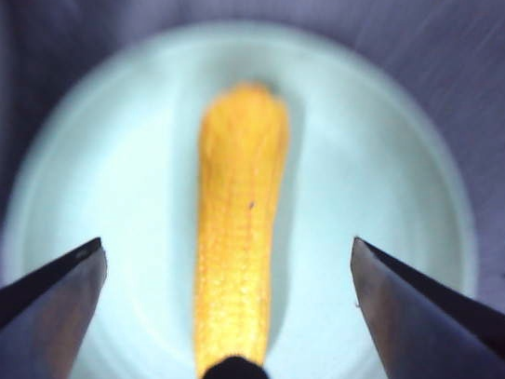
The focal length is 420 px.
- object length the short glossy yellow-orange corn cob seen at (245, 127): 11.3 cm
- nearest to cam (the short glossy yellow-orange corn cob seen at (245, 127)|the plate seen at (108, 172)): The short glossy yellow-orange corn cob
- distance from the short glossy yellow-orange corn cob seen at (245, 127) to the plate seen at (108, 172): 7.7 cm
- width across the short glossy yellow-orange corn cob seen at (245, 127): 3.1 cm
